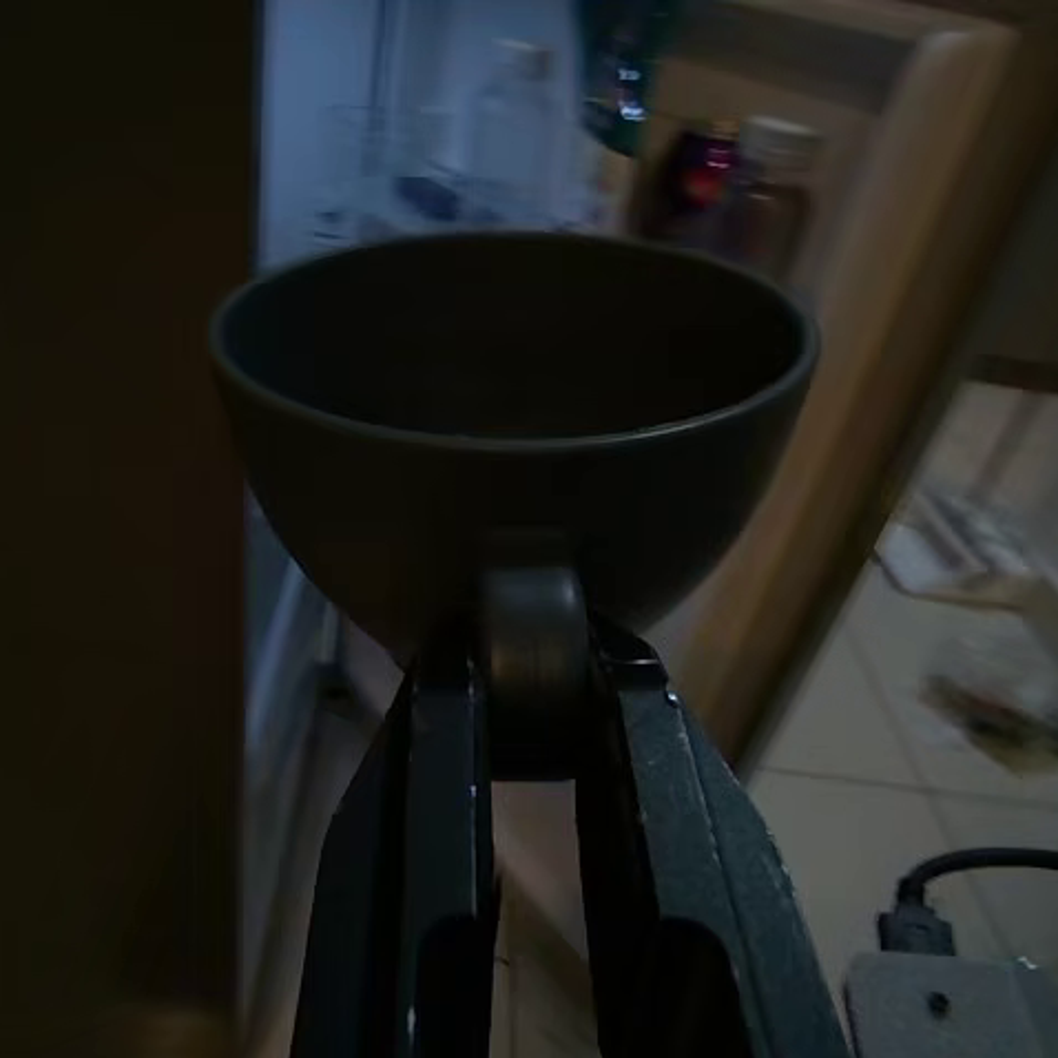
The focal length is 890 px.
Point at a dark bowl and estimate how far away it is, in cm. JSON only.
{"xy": [468, 448], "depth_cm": 9.6}
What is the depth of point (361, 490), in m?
0.102
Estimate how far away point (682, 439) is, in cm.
9.8
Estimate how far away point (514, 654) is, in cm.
9.0
